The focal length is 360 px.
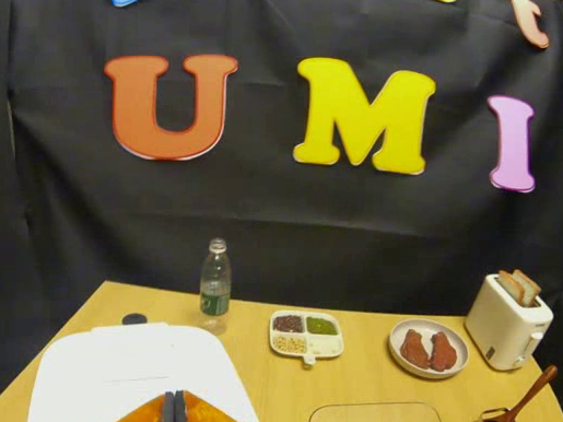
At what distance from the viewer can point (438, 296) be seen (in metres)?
0.922

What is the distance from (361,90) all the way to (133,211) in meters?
0.625

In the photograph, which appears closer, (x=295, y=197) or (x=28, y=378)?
(x=28, y=378)

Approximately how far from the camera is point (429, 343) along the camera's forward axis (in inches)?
25.42

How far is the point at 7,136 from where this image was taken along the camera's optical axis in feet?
2.064

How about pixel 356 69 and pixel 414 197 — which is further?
pixel 414 197

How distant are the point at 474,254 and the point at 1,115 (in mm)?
1303

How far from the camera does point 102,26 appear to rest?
65.3 centimetres

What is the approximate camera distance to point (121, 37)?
0.671 meters

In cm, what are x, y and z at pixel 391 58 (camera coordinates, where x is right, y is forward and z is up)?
(28.3, 72.5, 40.4)

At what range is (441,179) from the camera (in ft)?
2.687

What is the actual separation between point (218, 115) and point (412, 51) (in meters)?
0.510

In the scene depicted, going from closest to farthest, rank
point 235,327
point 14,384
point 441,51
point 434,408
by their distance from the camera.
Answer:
point 14,384 < point 434,408 < point 235,327 < point 441,51

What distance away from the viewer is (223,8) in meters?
0.684

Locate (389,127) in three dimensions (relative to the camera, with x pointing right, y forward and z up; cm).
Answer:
(26.4, 77.9, 22.3)

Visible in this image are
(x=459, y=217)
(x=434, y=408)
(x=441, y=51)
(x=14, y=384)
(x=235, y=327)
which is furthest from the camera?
(x=459, y=217)

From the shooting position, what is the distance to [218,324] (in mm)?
635

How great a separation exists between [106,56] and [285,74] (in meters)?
0.421

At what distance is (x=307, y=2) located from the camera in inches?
26.81

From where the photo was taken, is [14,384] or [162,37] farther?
[162,37]

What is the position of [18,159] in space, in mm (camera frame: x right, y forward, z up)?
(-633, 673, 168)

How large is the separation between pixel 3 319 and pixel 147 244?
1.510 feet

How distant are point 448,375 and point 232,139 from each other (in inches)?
28.31
